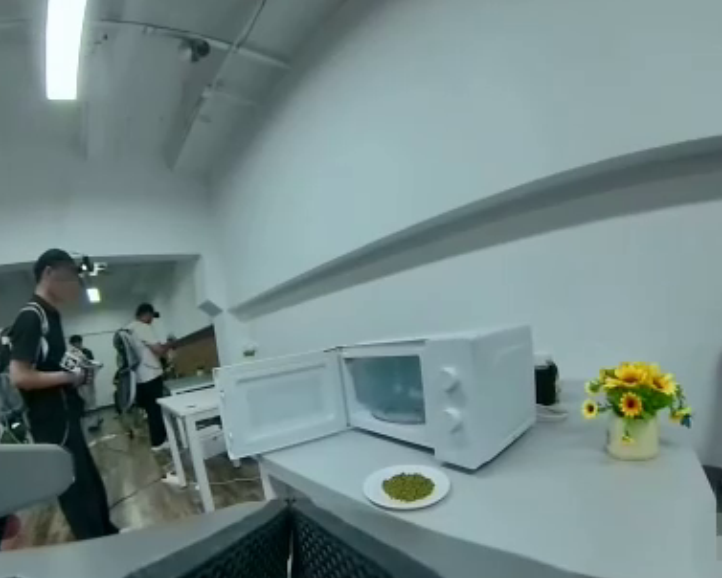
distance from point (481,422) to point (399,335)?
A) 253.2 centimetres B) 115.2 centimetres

B)

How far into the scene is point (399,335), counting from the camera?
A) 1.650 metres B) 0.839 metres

A)

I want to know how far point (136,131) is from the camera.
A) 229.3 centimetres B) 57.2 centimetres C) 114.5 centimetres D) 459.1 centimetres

A)

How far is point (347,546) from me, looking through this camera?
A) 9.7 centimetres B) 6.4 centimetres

B)

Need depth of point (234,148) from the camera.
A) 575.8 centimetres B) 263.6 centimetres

B)

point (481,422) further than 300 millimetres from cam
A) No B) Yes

B)

